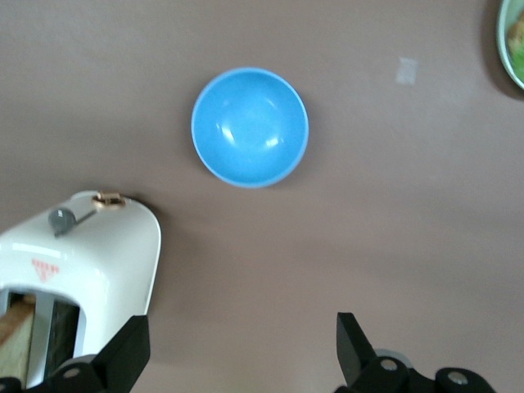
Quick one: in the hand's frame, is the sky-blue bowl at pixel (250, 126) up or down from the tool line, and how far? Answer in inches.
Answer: up: 5.3 in
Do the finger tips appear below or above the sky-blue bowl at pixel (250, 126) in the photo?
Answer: below
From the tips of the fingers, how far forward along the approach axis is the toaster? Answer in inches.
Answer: 5.1 in
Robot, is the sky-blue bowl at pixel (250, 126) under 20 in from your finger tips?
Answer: yes
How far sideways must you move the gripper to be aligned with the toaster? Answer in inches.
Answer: left: 6.2 in
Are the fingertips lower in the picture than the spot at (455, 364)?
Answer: no
